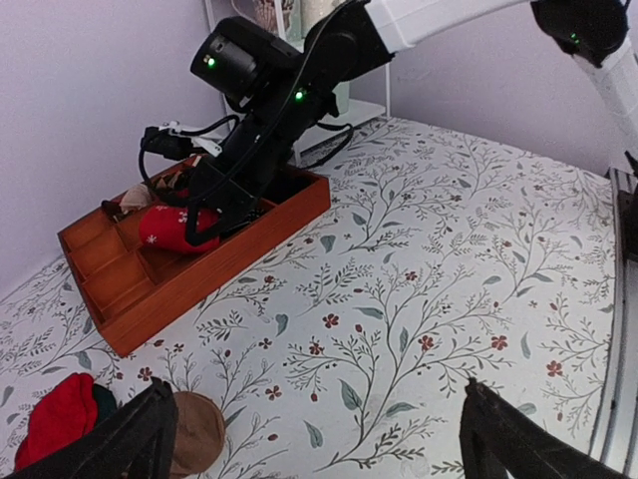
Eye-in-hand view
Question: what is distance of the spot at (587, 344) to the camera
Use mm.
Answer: I'd estimate 255 millimetres.

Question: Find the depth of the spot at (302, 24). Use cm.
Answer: About 56.1 centimetres.

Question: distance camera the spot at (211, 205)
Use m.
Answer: Depth: 0.320 metres.

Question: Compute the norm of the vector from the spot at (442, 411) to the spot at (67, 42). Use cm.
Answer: It comes to 68.2 centimetres.

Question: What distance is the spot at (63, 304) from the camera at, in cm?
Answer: I'd say 37.7 centimetres.

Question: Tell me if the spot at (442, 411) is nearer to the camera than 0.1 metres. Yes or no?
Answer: No.

